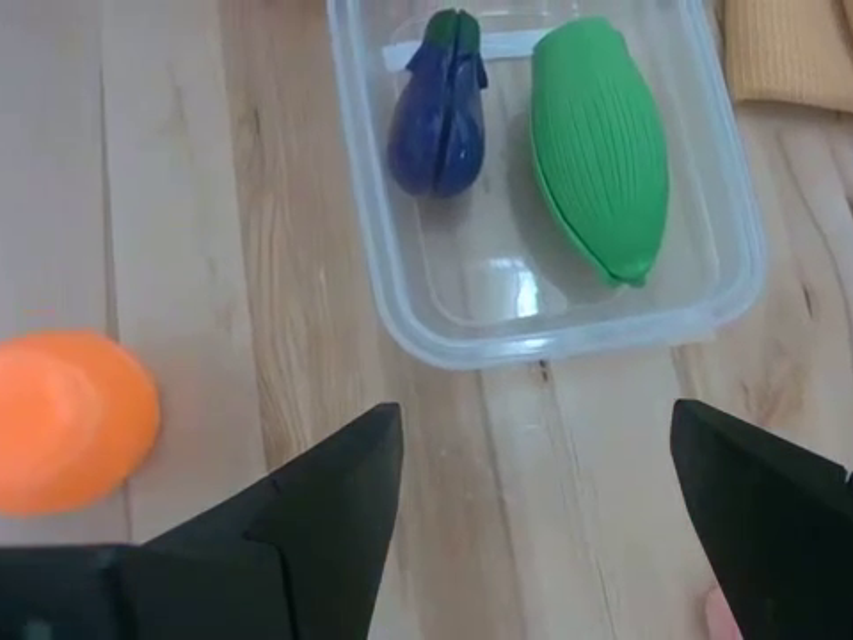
1. Compute the distance along the gripper's forward axis from the finger tips to the dark purple eggplant seen at (439, 125). Report lengths in millimeters.
~106 millimeters
2. fingers to the orange fruit seen at (41, 424) how far
Report lengths in millimeters.
~132 millimeters
3. wrist cam: the dark purple eggplant seen at (439, 125) above or below the jaws' center line, how far
Report lengths in millimeters.
up 51 millimeters
4. Say whether the dark purple eggplant seen at (439, 125) is left of the gripper.
yes
